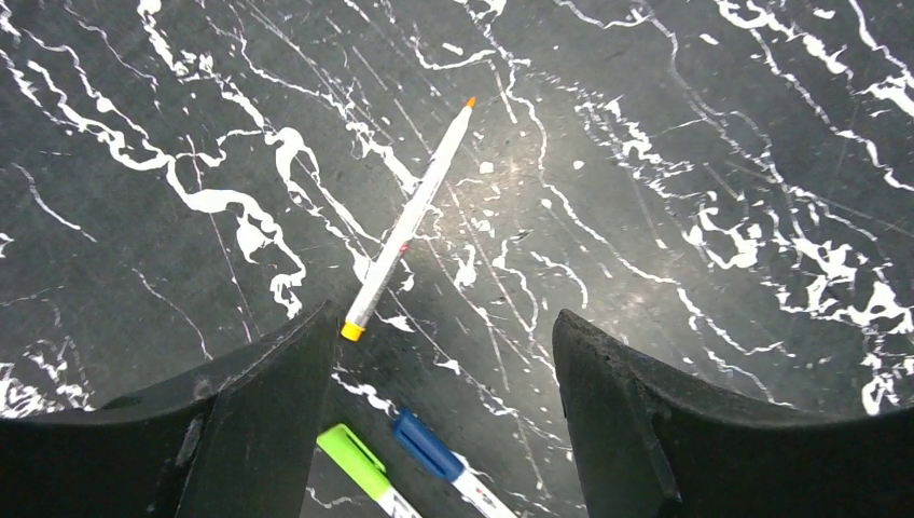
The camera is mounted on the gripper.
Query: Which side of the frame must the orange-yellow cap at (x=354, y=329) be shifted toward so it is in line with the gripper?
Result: right
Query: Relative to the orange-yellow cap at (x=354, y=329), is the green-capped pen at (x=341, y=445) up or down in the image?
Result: down
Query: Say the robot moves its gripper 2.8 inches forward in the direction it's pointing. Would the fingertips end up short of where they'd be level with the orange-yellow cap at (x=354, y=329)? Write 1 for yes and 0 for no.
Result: 0
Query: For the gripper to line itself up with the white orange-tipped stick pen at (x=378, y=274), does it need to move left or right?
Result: left
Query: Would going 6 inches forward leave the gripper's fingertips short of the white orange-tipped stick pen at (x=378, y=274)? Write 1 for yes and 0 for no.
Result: 0
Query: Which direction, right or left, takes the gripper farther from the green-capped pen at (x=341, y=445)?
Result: right
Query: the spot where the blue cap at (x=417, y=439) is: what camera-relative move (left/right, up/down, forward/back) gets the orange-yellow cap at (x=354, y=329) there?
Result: 1.2 inches to the right, 2.1 inches down, 0.1 inches back
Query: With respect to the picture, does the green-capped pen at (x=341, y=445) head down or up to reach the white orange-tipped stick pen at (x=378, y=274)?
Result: up
